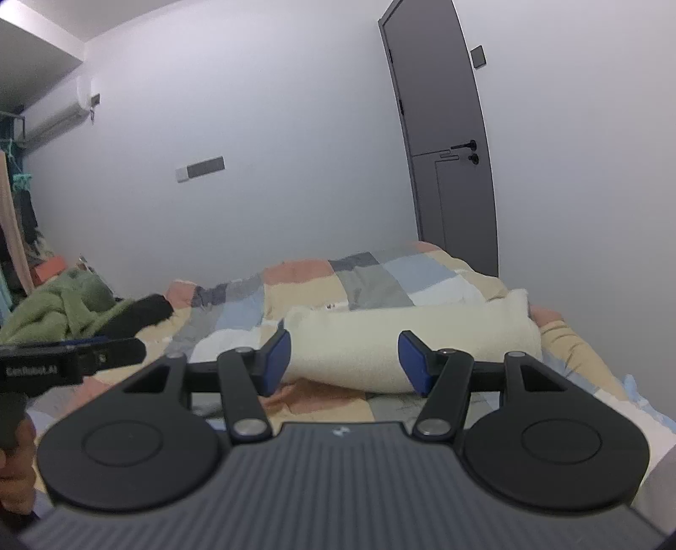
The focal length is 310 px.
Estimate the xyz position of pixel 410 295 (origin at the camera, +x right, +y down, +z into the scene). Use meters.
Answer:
(0.166, 0.091, 0.799)

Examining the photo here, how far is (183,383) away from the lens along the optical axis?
2.84 inches

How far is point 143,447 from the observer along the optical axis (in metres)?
0.042

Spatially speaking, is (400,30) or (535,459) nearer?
(535,459)

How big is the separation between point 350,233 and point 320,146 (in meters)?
0.643

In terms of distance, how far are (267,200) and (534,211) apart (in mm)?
1640

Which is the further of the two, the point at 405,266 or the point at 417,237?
the point at 417,237

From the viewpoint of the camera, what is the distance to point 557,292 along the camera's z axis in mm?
990

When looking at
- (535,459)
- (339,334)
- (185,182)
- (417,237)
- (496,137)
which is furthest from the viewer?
(417,237)

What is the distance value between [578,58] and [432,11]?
0.990 metres

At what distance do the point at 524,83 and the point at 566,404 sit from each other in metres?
1.224

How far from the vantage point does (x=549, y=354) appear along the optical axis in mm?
419

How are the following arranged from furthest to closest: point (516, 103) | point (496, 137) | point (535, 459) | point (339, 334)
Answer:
point (496, 137) > point (516, 103) > point (339, 334) > point (535, 459)

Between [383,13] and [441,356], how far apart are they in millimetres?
2616

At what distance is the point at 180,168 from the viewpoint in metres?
1.907

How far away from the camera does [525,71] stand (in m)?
0.847

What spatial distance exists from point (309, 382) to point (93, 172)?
2.408 metres

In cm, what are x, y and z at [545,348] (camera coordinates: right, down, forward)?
(33.9, 15.1, 44.2)

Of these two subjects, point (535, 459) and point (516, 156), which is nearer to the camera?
point (535, 459)

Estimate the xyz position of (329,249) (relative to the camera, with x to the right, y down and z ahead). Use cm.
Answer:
(-11.8, -6.9, 221.7)

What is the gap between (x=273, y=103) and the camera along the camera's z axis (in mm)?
1924

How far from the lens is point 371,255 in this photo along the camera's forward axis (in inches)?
45.39

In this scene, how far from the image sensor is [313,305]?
851 mm
